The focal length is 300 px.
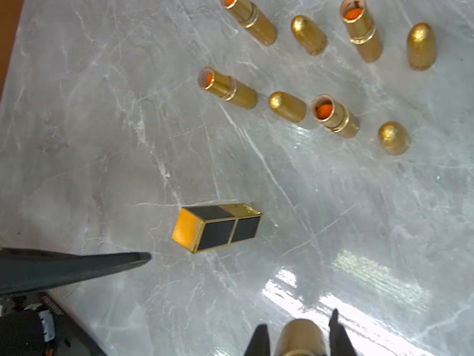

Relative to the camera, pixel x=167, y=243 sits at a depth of 33.5 centimetres.
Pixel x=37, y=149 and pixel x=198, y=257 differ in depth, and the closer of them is pixel x=198, y=257.
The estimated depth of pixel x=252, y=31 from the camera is 25.2 centimetres.
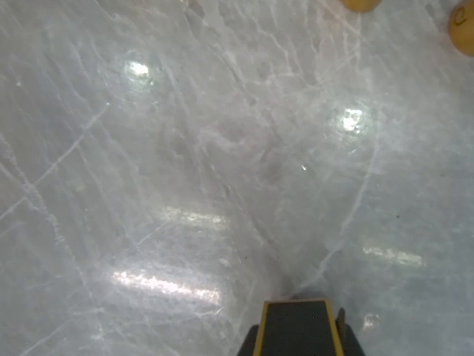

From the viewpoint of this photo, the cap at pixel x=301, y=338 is 8.1 centimetres away.
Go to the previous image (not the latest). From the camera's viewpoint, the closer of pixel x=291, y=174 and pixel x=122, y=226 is pixel x=291, y=174.
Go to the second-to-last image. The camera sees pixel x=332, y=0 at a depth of 23.6 centimetres.
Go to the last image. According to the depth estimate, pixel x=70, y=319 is 13.1 centimetres from the camera.
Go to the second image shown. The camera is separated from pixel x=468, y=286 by 10.0 centimetres.
